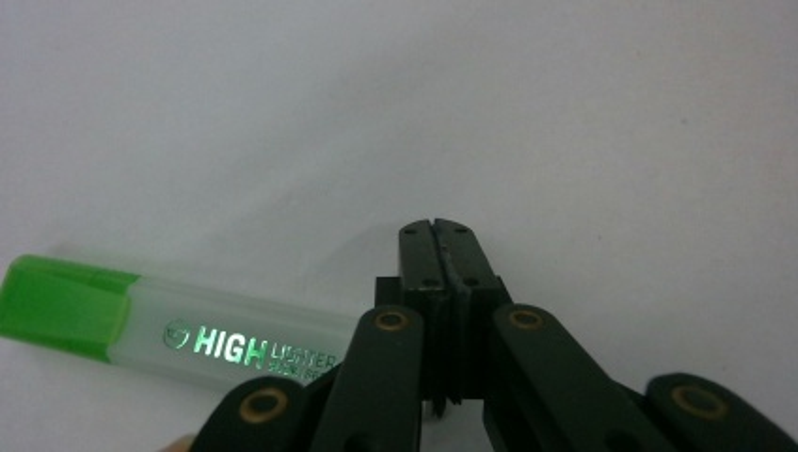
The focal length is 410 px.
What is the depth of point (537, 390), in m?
0.06
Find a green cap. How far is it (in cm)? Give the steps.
Pixel: (64, 302)
Endpoints: (53, 348), (74, 264)
Apparent size = √((74 - 53)² + (348 - 264)²) = 87 px
Actual size ≈ 2.4 cm
Distance from the camera = focal length · actual size / apparent size = 410 · 2.4 / 87 = 11.3 cm
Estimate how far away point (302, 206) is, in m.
0.13
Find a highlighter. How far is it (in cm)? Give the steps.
Pixel: (209, 338)
Endpoints: (165, 374), (182, 285)
Apparent size = √((182 - 165)² + (374 - 285)²) = 91 px
Actual size ≈ 2.5 cm
Distance from the camera = focal length · actual size / apparent size = 410 · 2.5 / 91 = 11.3 cm
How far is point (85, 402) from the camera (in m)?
0.12
